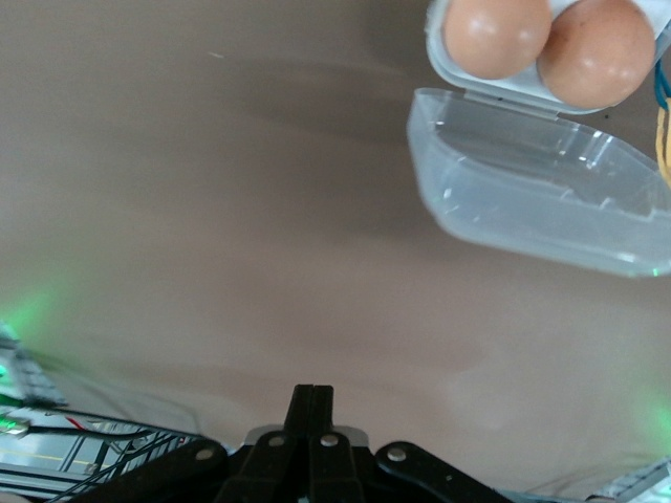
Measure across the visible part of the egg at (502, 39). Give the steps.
Physical size ~ 4.3 cm
Endpoints: (444, 39), (546, 39)
Size in the image = 546 - 444 = 102 px
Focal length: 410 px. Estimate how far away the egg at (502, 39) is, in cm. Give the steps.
Depth = focal length * physical size / size in the image = 410 * 4.3 / 102 = 17.3 cm
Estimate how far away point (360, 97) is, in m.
0.239
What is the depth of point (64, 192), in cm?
31.2
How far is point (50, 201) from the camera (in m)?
0.320
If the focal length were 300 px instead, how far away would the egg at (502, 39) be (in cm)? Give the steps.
Depth = focal length * physical size / size in the image = 300 * 4.3 / 102 = 12.6 cm
